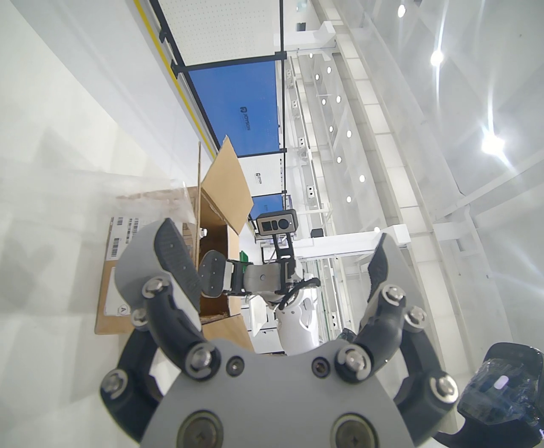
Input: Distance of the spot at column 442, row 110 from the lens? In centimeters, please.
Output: 375.5
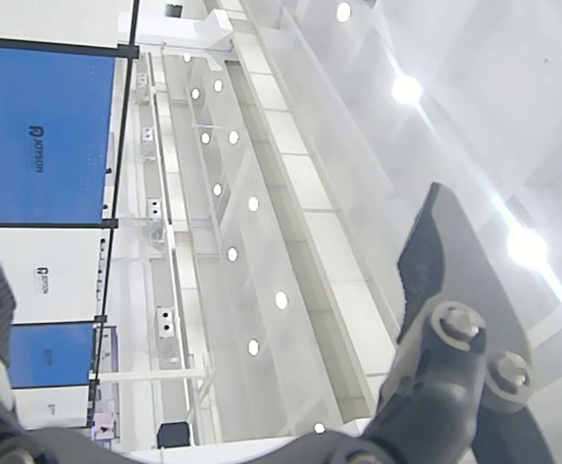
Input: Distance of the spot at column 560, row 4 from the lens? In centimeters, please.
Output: 417.7
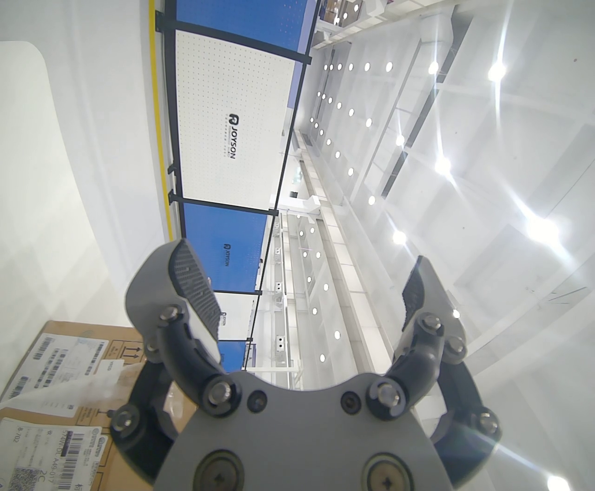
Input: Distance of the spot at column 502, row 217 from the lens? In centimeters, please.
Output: 358.3
